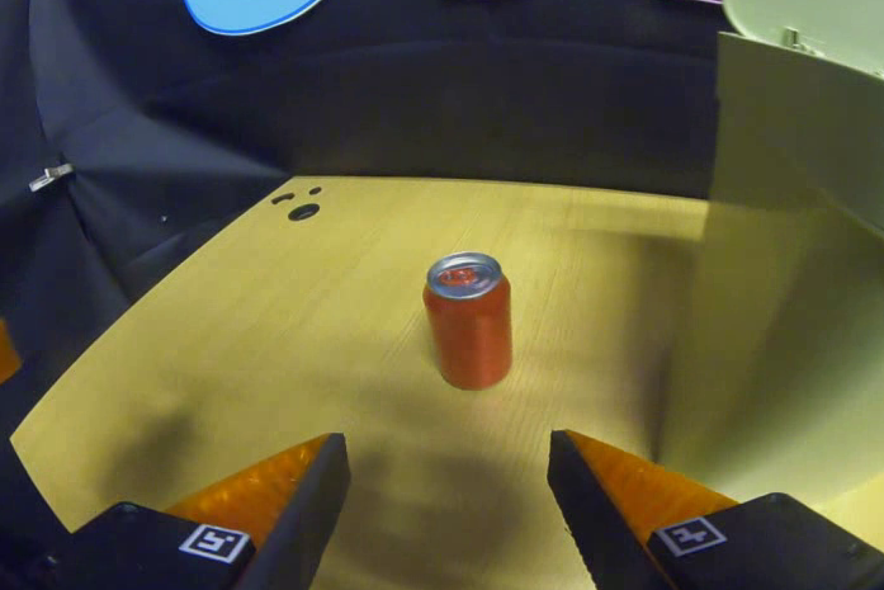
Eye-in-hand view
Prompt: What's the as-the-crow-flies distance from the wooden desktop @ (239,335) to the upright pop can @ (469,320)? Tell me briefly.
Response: About 31.9 centimeters apart.

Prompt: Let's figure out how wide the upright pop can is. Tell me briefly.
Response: I'd say 5.8 centimeters.

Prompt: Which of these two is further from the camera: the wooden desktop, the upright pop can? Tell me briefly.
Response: The wooden desktop is the more distant one.

